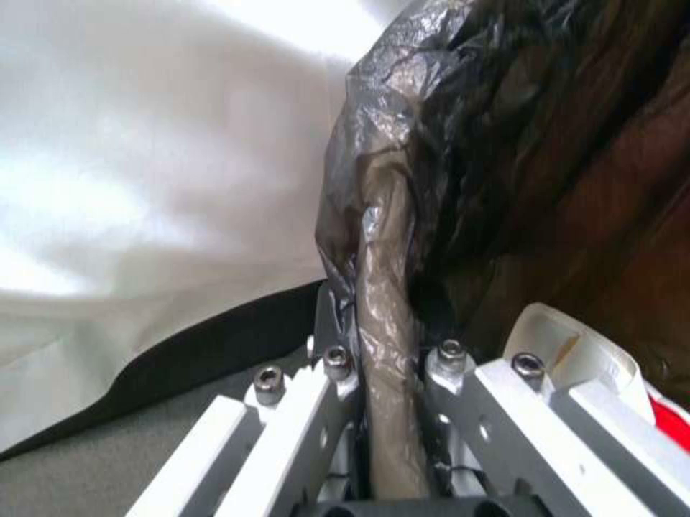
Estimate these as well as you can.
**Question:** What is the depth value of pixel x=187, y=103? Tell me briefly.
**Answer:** Relative to the camera, pixel x=187, y=103 sits at a depth of 6.2 in.

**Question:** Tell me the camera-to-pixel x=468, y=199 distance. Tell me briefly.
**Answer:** From the lens, pixel x=468, y=199 is about 5.5 in away.

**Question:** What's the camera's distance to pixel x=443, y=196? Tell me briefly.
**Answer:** Seen from the camera, pixel x=443, y=196 lies at a depth of 4.9 in.

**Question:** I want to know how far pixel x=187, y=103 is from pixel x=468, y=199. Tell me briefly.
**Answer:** The distance from pixel x=187, y=103 to pixel x=468, y=199 is 5.0 in.

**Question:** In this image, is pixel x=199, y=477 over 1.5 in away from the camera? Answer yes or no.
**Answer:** yes

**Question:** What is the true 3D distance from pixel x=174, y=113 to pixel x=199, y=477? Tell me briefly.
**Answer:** The 3D distance between pixel x=174, y=113 and pixel x=199, y=477 comes to 5.1 in.

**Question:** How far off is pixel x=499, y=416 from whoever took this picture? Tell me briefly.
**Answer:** Pixel x=499, y=416 sits 3.1 in from the camera.

